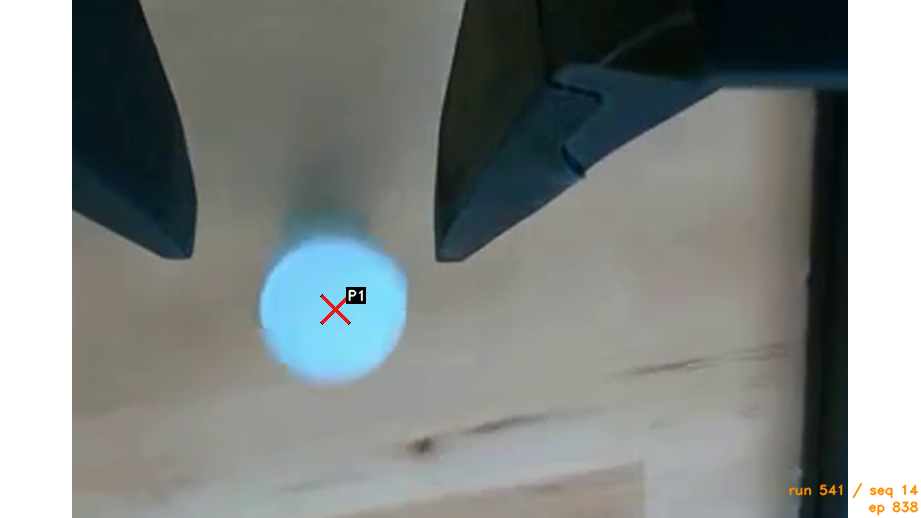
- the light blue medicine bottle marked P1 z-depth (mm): 141
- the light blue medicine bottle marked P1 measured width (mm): 30
